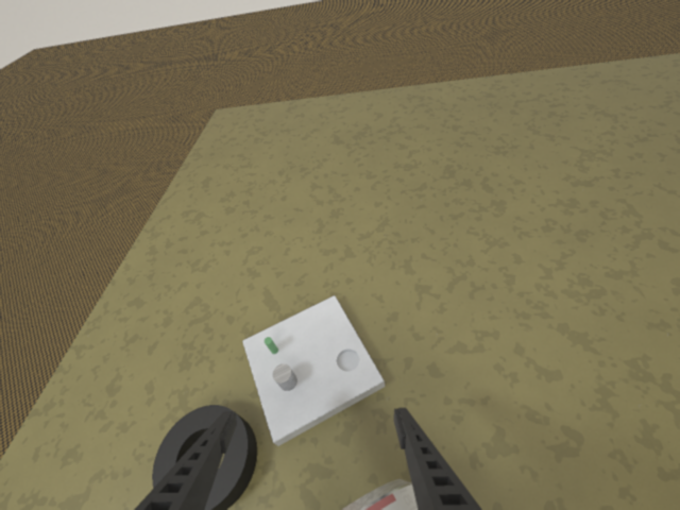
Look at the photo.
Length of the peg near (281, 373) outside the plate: 17 mm
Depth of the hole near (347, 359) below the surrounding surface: 5 mm
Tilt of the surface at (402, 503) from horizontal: 48°
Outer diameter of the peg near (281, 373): 13 mm
